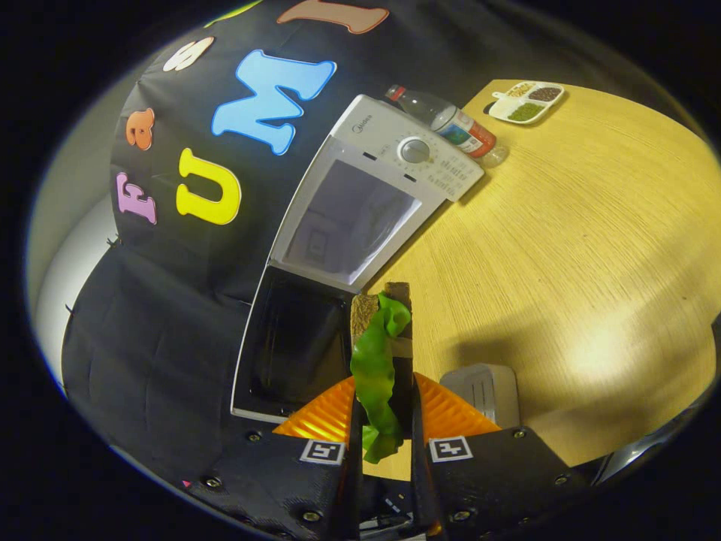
### Estimate depth: the white microwave at [380, 131]. Reply in plain English.
Roughly 26.8 cm.

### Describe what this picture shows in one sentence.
A fisheye view of a gripper with orange fingers holding a sandwich-like item with a green leafy piece, in front of an open Midea microwave on a wooden table, with a bottle, a divided dish and colourful letters on a black backdrop.

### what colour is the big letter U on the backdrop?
The letter U is yellow.

### The round dial at [414, 150] and the wooden table at [575, 248]: which of them is farther from the lens? Reply in plain English.
The round dial is the farther one.

### Not the pixel distance, the real one: how far is the round dial at [414, 150] from the white microwave at [380, 131]? Reply in plain English.
5.5 cm

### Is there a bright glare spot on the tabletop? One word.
Yes

